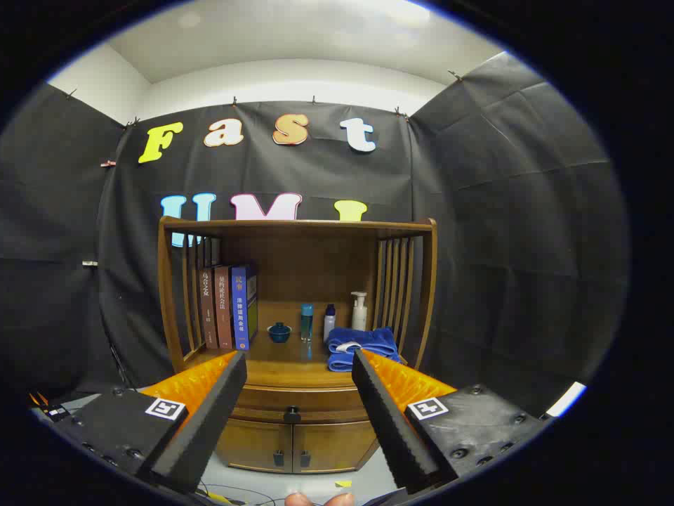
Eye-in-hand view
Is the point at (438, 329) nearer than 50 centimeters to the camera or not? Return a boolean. False
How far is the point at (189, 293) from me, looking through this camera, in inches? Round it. Approx. 18 inches
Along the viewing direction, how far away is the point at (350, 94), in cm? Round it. Approx. 117 centimeters
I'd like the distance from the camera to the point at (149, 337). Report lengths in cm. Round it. Approx. 91 centimeters
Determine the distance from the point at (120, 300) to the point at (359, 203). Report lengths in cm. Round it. Approx. 147 centimeters
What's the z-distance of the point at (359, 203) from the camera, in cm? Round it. Approx. 111 centimeters
